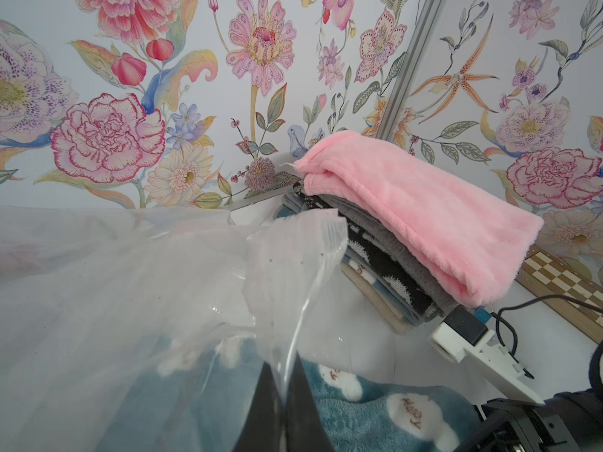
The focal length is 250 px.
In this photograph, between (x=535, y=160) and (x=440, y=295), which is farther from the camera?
(x=535, y=160)

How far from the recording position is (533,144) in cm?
61.8

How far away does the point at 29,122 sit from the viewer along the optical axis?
300mm

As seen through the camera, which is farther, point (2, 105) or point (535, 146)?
point (535, 146)

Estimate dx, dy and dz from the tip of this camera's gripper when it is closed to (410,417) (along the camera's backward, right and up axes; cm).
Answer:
(-17.2, 11.5, -13.3)

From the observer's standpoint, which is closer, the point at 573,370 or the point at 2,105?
the point at 2,105

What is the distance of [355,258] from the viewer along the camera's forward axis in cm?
43.2

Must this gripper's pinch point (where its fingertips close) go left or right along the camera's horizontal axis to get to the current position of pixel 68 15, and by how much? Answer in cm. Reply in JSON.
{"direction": "left", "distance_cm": 27.0}

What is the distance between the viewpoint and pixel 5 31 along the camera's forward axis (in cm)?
25.0

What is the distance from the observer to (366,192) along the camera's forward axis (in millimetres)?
360

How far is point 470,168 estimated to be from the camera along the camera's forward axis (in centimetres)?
72.8

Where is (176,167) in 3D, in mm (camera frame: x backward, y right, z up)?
(-464, -238, 104)

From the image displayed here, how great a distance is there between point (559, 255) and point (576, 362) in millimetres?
303

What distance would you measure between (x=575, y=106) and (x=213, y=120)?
0.74m

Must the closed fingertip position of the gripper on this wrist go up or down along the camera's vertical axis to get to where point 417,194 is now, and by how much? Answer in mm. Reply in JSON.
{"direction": "up", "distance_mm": 92}

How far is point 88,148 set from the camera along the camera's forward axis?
35.6 centimetres

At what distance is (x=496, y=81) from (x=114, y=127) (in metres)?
0.82

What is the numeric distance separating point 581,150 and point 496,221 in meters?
0.38

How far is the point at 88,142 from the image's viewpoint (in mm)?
353

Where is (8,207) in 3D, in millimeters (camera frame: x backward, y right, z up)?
(-327, -411, 24)

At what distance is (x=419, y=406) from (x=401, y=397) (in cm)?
1.8

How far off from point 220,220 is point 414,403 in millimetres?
420

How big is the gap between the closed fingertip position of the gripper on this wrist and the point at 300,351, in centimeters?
28.7

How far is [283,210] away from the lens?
51.1 centimetres

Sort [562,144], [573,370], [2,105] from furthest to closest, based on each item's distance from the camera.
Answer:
1. [562,144]
2. [573,370]
3. [2,105]

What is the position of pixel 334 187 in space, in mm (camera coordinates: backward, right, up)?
(-394, 49, 56)

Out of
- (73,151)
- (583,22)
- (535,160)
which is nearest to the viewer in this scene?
(73,151)
